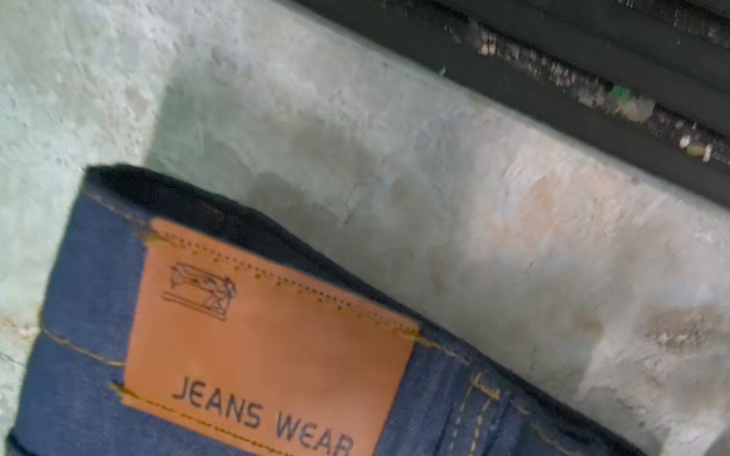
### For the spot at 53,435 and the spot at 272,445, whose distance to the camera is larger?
the spot at 53,435

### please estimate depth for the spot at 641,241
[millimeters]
108 mm

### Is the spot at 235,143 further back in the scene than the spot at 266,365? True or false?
true

